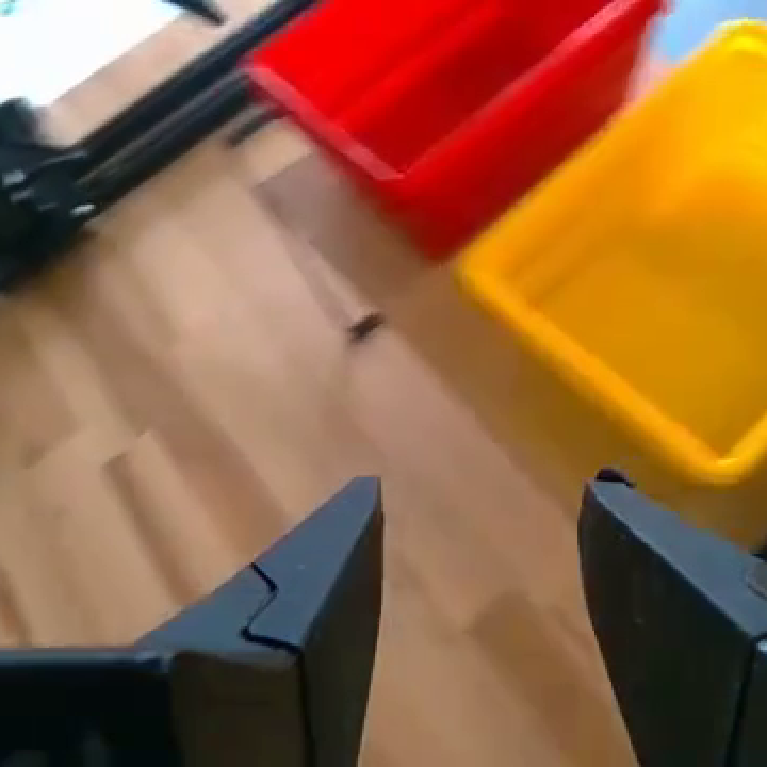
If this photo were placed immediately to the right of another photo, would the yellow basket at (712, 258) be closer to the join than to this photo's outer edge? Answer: no
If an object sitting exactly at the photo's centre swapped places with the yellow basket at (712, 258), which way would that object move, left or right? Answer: right
